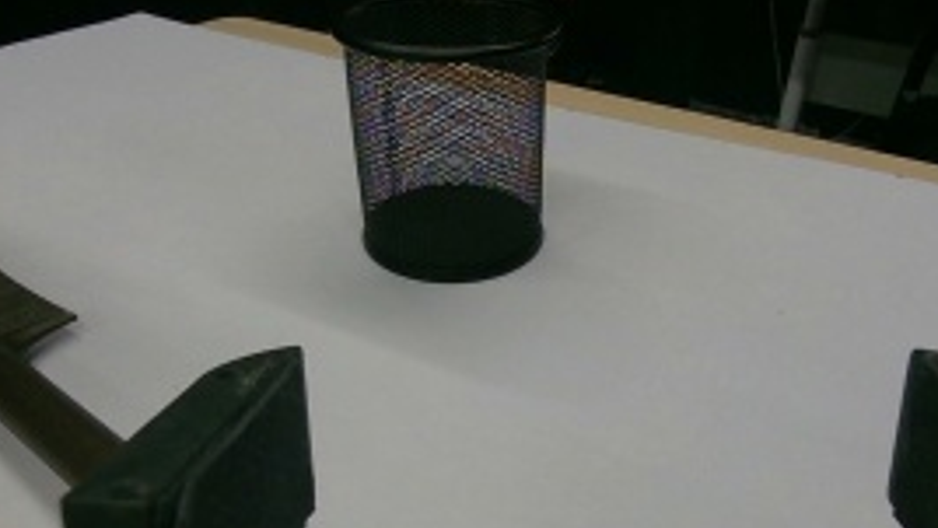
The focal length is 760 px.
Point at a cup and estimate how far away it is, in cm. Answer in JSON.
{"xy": [449, 50], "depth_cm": 26.3}
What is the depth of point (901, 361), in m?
0.291
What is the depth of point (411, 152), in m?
0.290
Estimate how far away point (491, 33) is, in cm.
30.6
